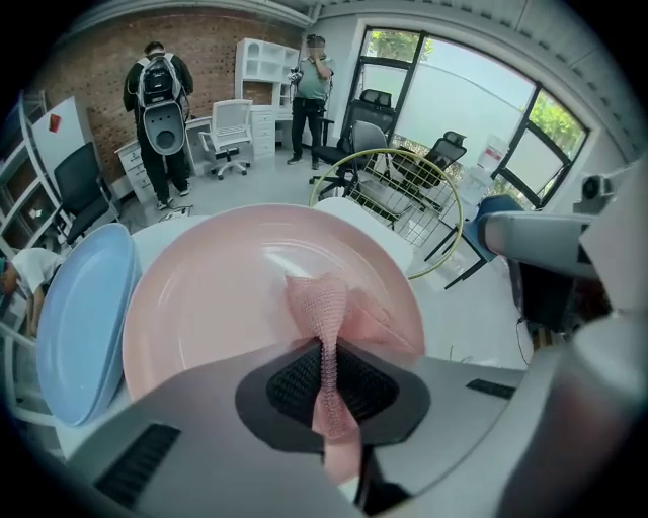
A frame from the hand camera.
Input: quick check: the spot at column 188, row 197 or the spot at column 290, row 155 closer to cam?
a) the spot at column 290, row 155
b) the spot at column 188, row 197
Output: b)
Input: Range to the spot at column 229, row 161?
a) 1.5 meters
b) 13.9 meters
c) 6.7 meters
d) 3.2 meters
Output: a)
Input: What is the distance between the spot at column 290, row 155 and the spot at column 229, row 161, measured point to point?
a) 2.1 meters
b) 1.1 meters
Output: b)
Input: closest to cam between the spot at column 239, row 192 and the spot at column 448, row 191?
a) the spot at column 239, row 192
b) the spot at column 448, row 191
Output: a)
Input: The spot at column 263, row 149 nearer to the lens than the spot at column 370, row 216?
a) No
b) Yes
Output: a)
